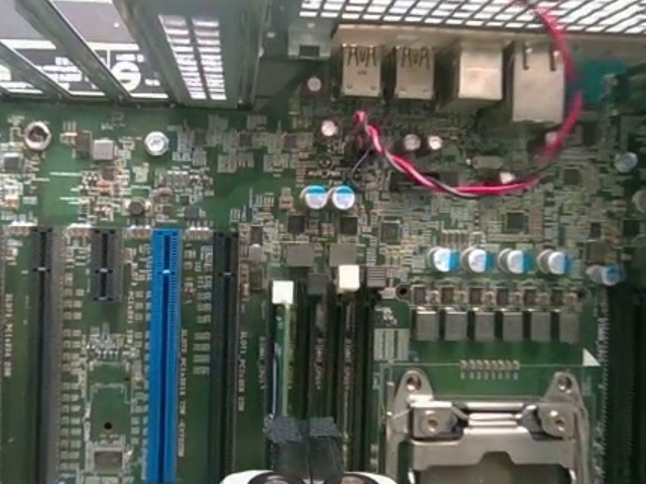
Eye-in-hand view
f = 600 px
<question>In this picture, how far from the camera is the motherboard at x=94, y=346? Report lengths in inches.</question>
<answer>Estimated at 8.1 inches.</answer>
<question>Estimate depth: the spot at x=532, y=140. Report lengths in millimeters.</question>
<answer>That's 224 millimeters.</answer>
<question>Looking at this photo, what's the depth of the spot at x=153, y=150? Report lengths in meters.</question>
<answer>Its depth is about 0.204 meters.</answer>
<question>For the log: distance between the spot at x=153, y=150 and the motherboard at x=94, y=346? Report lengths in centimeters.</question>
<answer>My estimate is 7.2 centimeters.</answer>
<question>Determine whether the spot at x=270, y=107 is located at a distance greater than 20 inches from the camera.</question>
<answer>nope</answer>
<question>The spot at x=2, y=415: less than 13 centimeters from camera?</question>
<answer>nope</answer>
